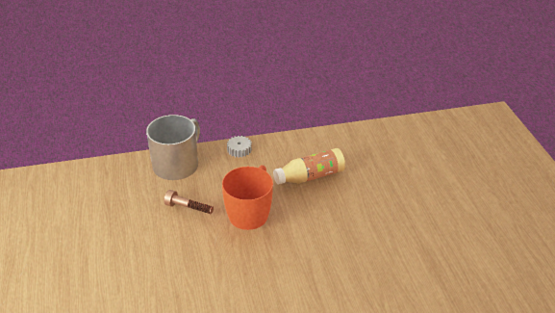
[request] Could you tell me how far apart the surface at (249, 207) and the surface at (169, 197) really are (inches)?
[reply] 7 inches.
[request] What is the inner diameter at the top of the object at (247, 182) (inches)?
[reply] 3 inches.
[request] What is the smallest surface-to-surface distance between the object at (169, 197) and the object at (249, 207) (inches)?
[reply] 1 inch.
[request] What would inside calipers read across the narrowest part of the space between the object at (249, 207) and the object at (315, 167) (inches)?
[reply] 1 inch.
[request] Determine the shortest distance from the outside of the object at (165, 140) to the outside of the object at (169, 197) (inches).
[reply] 2 inches.
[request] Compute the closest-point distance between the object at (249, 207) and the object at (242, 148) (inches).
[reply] 4 inches.
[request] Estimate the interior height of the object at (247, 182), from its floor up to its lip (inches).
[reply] 3 inches.
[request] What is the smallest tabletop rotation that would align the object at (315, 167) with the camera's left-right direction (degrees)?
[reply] 23°.
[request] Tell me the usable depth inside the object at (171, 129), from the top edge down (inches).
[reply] 3 inches.
